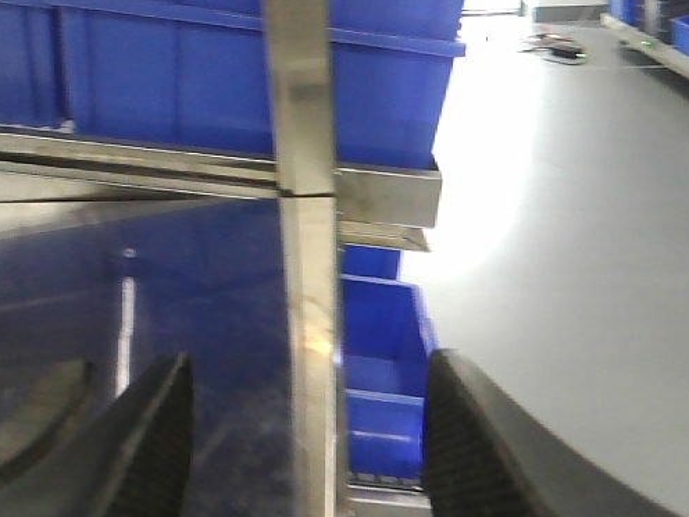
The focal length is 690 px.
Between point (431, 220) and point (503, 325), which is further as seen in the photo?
point (503, 325)

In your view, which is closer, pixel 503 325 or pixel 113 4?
pixel 113 4

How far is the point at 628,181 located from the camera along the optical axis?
2.509 m

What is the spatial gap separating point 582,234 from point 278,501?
196.9cm

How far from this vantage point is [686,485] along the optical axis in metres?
1.350

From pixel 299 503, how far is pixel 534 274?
5.614 feet

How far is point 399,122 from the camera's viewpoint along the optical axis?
81.2 centimetres

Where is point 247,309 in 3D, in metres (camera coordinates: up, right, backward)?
(-0.042, -0.079, -0.560)

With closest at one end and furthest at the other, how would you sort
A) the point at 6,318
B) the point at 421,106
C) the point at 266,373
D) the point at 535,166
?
the point at 266,373 < the point at 6,318 < the point at 421,106 < the point at 535,166

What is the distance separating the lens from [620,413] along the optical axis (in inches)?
59.85

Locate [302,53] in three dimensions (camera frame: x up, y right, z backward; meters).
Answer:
(0.204, -0.042, -0.675)

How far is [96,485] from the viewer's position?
76 millimetres

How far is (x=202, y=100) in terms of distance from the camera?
0.798m

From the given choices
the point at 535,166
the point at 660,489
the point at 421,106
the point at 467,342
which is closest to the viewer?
the point at 421,106

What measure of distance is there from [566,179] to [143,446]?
2610 mm

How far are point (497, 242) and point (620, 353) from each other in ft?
1.909

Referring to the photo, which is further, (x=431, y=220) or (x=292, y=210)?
(x=431, y=220)

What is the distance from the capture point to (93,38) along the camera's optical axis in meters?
0.759

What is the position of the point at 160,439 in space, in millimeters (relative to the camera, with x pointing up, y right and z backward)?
(-25, -26, -96)

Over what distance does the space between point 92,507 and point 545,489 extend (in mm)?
49

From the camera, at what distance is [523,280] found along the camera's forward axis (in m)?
1.979

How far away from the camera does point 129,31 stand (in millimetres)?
754

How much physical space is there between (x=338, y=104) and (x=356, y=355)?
0.763 meters
